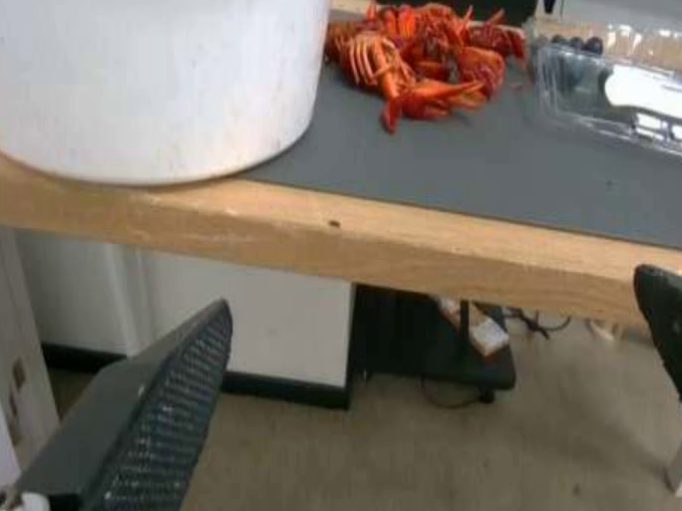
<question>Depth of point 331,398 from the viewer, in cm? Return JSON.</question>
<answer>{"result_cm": 119.3}</answer>
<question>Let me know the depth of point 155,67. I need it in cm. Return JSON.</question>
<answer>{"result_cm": 21.7}</answer>
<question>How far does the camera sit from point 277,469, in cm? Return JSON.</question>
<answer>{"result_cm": 107.6}</answer>
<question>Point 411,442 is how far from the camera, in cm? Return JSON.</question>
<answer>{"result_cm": 114.1}</answer>
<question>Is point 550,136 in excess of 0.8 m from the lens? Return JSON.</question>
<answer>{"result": false}</answer>
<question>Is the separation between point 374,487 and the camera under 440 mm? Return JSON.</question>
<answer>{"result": false}</answer>
